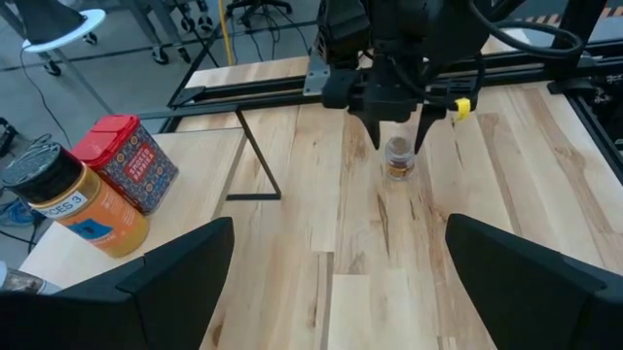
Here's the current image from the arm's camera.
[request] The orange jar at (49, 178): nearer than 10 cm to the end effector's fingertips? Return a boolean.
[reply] False
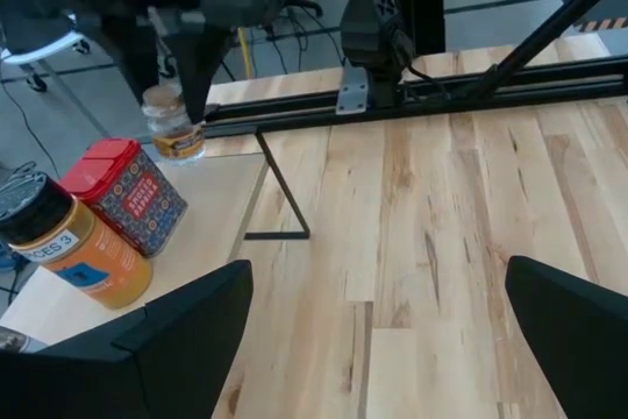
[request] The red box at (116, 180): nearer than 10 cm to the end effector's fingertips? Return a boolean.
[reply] False
